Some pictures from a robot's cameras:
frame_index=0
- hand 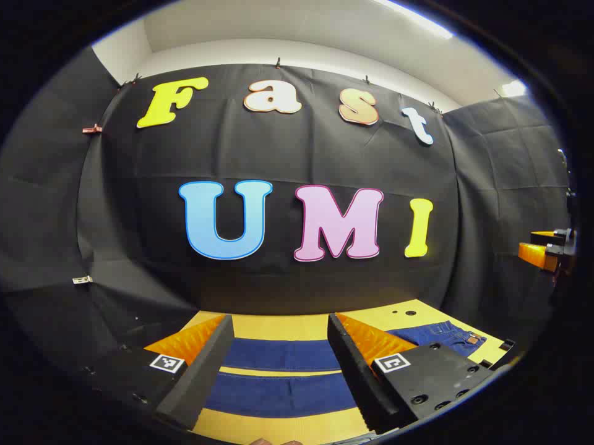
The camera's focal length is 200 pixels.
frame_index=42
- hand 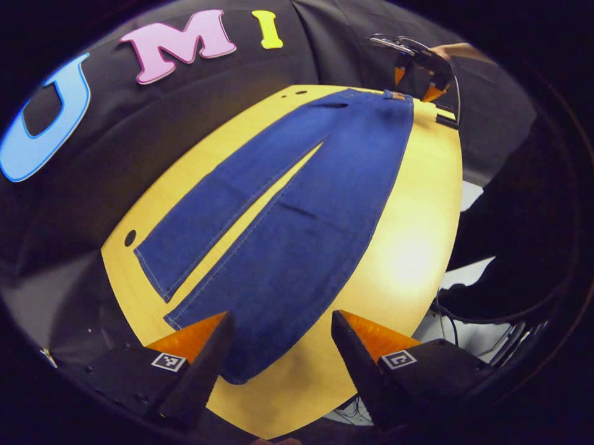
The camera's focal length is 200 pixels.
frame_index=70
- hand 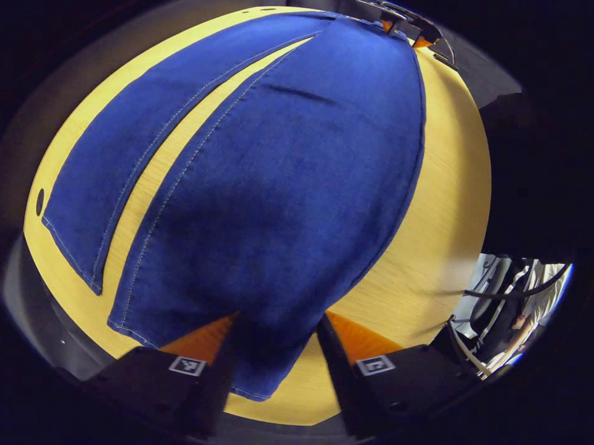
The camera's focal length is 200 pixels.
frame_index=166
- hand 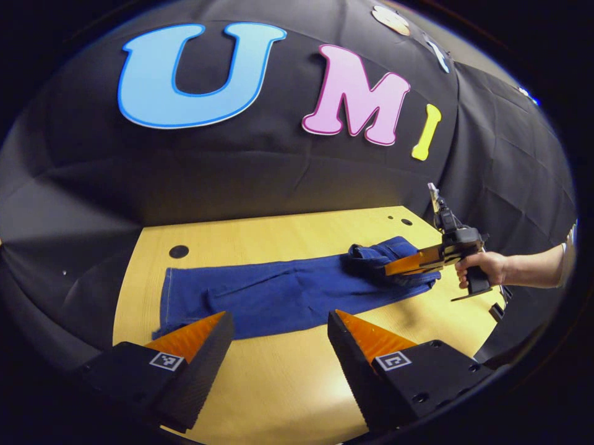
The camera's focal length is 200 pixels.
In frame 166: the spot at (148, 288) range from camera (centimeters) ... 33
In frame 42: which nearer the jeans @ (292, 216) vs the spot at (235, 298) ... spot at (235, 298)
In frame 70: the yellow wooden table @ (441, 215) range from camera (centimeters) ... 15
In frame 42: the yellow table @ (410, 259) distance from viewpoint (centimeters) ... 24
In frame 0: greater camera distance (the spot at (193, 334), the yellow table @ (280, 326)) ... yellow table @ (280, 326)
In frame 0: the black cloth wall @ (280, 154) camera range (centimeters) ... 66
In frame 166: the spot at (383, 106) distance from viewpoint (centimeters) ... 44
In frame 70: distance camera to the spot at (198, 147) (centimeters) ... 13
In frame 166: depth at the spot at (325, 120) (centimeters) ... 42
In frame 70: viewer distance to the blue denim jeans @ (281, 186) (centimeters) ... 13
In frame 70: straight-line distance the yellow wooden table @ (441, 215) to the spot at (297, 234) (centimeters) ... 14
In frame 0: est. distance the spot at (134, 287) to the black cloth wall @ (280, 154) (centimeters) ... 86
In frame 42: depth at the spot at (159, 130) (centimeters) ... 41
